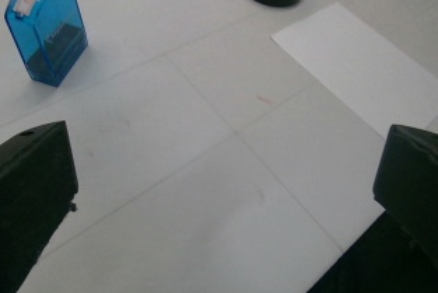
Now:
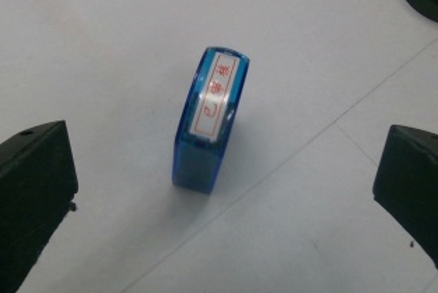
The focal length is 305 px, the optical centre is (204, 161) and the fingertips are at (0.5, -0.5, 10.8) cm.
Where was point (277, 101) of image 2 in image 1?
[125, 39]
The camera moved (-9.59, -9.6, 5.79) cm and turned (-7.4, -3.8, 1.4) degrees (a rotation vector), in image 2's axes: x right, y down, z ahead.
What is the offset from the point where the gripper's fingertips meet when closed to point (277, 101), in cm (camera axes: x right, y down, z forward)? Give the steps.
Match in image 1: (125, 39)
Lens distortion: small
Without the rotation = (125, 39) rotated by (7.4, 3.8, -1.4) degrees = (138, -5)
Parallax in x = 138 - 277 = -139 px
Pixels from centre = 138 - 204 = -66 px
Depth = (focal length * move right - pixels from centre * move ahead) / parallax = (305 * (-9.59) - (-66) * 5.79) / (-139) = (-2924.95 - (-382.14)) / (-139) = -2542.81 / (-139) = 18.3 cm
Right of the camera = (x - centre x) * depth / focal length = (277 - 204) * 18.3 / 305 = 4.4 cm
Down from the camera = (y - centre y) * depth / focal length = (101 - 161) * 18.3 / 305 = -3.6 cm
From the fingertips = (right, down, depth) - fingertips = (4.4, -3.6, 18.3) - (0.5, -0.5, 10.8) = (3.9, -3.1, 7.5) cm
Between the fingers? no
